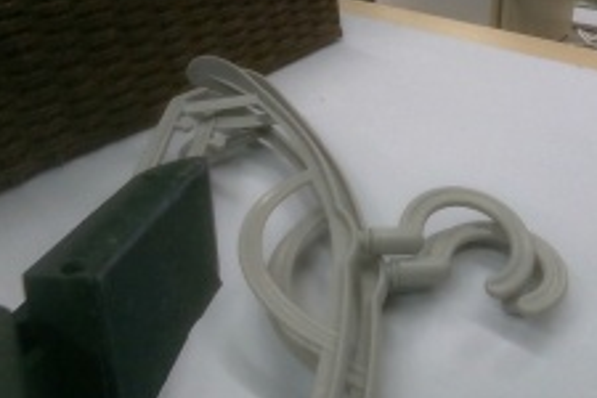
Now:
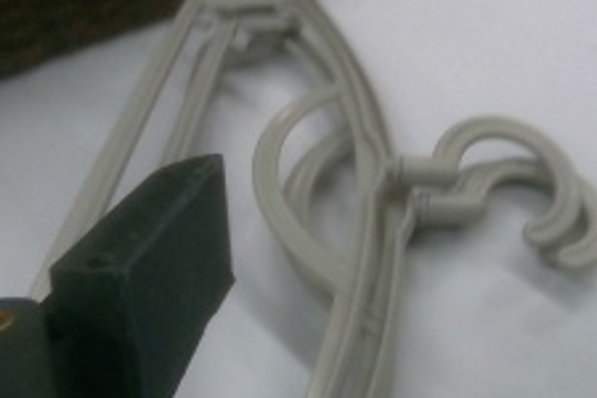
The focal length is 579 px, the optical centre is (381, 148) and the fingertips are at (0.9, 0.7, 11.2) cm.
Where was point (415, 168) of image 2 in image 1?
[383, 237]
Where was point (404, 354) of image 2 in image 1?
out of view
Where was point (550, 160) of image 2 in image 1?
[505, 221]
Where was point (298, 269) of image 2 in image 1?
[285, 335]
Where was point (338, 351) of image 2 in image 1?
out of view
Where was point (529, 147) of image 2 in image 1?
[484, 211]
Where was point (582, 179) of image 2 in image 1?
[534, 235]
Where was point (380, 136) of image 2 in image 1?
[351, 212]
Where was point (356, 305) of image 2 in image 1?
[340, 361]
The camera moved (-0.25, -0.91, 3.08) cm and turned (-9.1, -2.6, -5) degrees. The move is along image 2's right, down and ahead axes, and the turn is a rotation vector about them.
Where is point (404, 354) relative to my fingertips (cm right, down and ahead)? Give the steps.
In image 1: out of view, so can't triangulate
Depth by eye ≈ 20.7 cm
Right of the camera = (x - centre x) × depth / focal length = (404 - 381) × 20.7 / 579 = 0.8 cm
Down from the camera = (y - centre y) × depth / focal length = (354 - 148) × 20.7 / 579 = 7.4 cm
Offset = (right, down, depth) - fingertips = (0.8, 7.4, 20.7) - (0.9, 0.7, 11.2) = (-0.1, 6.7, 9.5) cm
Between the fingers? no
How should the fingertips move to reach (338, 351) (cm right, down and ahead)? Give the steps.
In image 1: out of view, so can't triangulate
Depth by eye ≈ 19.8 cm
Right of the camera = (x - centre x) × depth / focal length = (338 - 381) × 19.8 / 579 = -1.5 cm
Down from the camera = (y - centre y) × depth / focal length = (351 - 148) × 19.8 / 579 = 6.9 cm
Offset = (right, down, depth) - fingertips = (-1.5, 6.9, 19.8) - (0.9, 0.7, 11.2) = (-2.4, 6.2, 8.6) cm
Between the fingers? no
